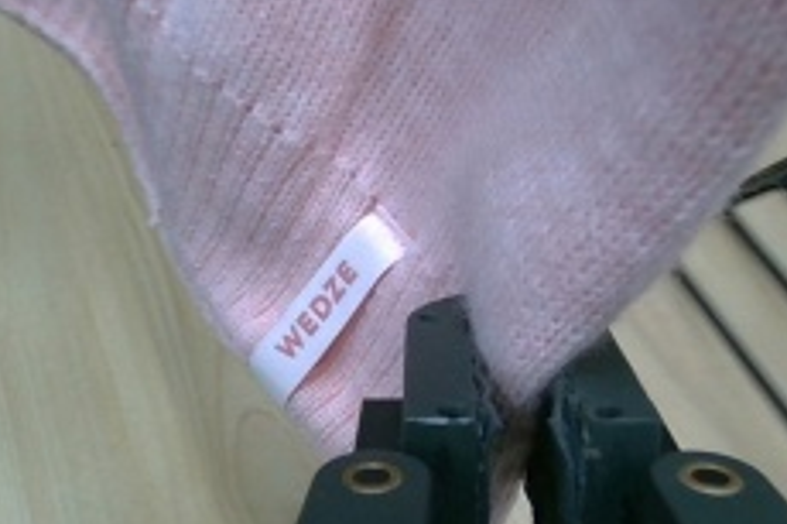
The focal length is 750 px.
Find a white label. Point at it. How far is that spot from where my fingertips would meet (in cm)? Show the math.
Where the fingertips would meet: at (495, 355), depth ≈ 11.2 cm
White label: at (309, 327), depth ≈ 14.4 cm
Forward = object depth − fingertip depth = 14.4 − 11.2 = 3.2 cm
Right of the fingertips ≈ -3.3 cm
Down from the fingertips ≈ -0.4 cm
Total distance = √(forward² + right² + down²) = √(3.2² + (-3.3)² + (-0.4)²) = 4.6 cm
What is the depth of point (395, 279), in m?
0.131
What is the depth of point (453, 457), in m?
0.077
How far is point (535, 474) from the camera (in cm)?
9.2
